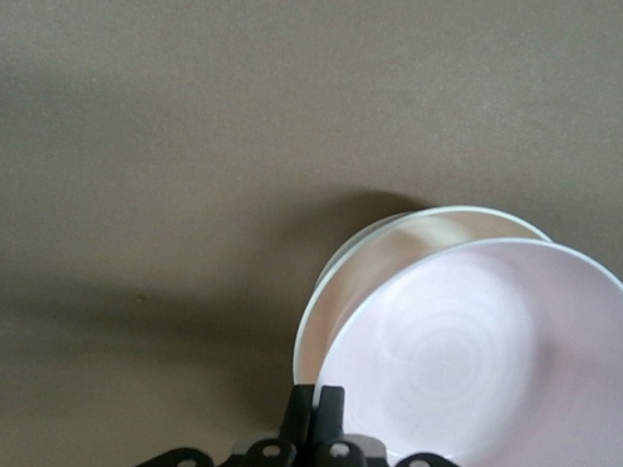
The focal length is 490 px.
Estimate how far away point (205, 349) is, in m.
0.21
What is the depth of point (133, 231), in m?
0.19
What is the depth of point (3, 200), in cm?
18.0
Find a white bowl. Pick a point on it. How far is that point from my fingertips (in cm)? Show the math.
Where the fingertips would meet: pixel (317, 434), depth ≈ 16.4 cm
White bowl: pixel (396, 241), depth ≈ 18.3 cm
Ahead = object depth - fingertip depth = 18.3 - 16.4 = 1.9 cm
Right of the fingertips ≈ 2.8 cm
Down from the fingertips ≈ -6.5 cm
Distance = √(ahead² + right² + down²) = √(1.9² + 2.8² + (-6.5)²) = 7.3 cm
